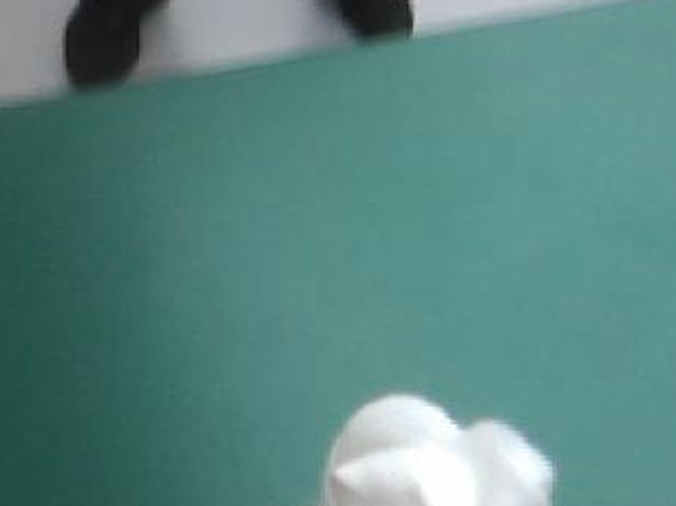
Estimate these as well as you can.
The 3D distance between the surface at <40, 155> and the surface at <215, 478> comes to 238 millimetres.
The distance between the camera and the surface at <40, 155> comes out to 673 millimetres.
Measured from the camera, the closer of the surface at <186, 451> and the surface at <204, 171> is the surface at <186, 451>.
